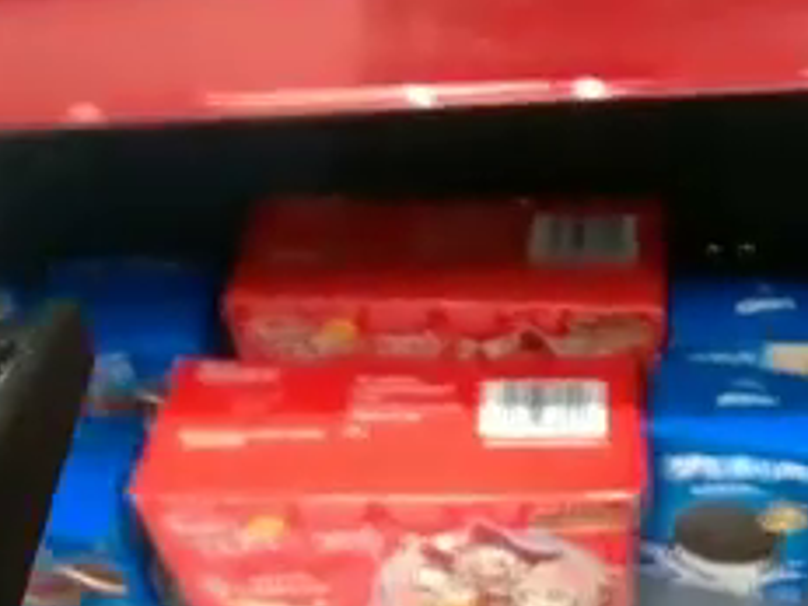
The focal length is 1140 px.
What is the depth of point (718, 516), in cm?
59.4
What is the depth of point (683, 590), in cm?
64.7
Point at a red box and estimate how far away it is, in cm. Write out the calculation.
Position in the image: (386, 502)
Endpoints: (138, 506), (638, 506)
Apparent size = 638 - 138 = 500 px
True size: about 23.9 cm
Depth = focal length * true size / apparent size = 1140 * 23.9 / 500 = 54.5 cm
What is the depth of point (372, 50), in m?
0.315
